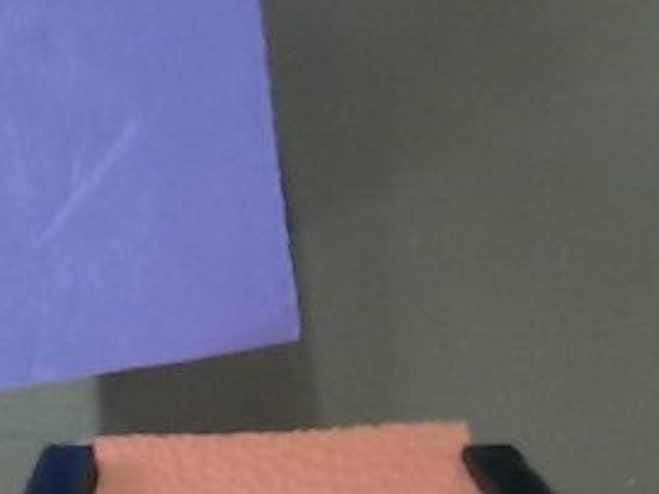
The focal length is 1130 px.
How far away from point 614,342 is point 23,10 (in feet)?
0.461

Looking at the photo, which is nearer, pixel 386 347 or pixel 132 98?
pixel 132 98

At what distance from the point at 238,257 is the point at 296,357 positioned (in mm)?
71

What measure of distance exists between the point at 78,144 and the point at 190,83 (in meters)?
0.017

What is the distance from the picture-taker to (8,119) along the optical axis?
0.487 feet

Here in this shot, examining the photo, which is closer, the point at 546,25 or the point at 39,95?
the point at 39,95

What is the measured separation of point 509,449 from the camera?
0.488ft

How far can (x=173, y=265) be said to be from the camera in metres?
0.156

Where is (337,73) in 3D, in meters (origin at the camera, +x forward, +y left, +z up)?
(0.216, -0.001, 0.033)

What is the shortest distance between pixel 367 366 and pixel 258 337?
7.1cm

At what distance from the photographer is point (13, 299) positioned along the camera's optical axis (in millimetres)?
153

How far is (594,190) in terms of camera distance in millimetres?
229

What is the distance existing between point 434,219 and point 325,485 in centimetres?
8.7

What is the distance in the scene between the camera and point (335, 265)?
0.730 feet

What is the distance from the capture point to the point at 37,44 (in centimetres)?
14.7

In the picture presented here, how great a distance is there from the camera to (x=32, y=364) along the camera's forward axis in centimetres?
15.5

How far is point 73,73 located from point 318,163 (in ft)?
0.252

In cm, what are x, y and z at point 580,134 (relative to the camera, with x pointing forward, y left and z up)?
(22.7, -4.8, 2.2)

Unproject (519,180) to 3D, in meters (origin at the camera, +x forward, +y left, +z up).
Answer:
(0.226, -0.037, 0.013)

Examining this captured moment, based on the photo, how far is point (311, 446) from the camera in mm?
157

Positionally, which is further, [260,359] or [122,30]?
[260,359]
